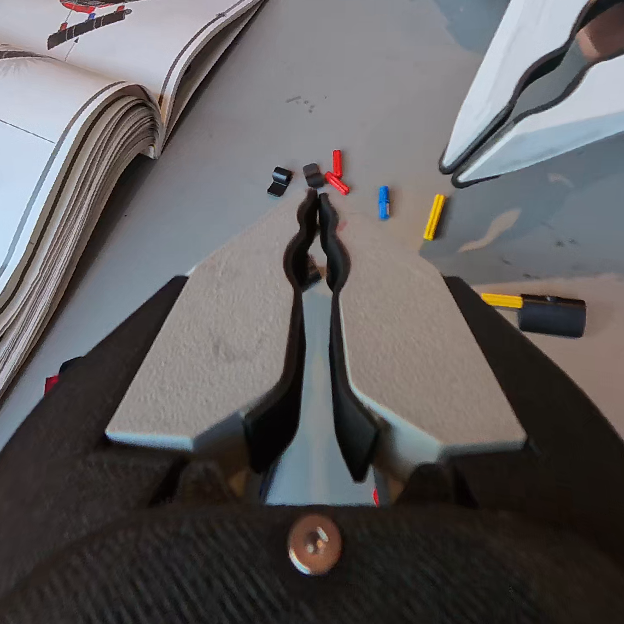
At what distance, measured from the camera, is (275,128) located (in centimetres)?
23.0

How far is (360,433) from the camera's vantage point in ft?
0.251

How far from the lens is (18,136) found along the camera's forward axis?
18.2 centimetres

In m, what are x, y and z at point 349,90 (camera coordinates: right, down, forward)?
(0.021, -0.126, 0.230)

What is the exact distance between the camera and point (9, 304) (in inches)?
7.84

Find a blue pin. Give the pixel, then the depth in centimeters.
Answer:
(384, 202), 20.6 centimeters

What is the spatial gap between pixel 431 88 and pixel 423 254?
0.322ft

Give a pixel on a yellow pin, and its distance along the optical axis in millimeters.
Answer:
(434, 217), 201 millimeters

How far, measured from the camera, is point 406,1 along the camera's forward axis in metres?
0.240

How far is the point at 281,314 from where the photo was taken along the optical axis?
0.088 meters

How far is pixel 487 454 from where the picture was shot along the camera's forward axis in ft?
0.220

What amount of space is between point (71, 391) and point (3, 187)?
0.518ft

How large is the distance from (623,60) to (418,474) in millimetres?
131

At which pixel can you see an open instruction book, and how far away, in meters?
[22,109], 0.184 meters

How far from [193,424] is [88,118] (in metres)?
0.170

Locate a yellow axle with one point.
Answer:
(503,301)

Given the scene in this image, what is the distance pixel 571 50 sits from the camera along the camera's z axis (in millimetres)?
217

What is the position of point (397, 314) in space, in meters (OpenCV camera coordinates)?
(0.017, 0.000, 0.087)
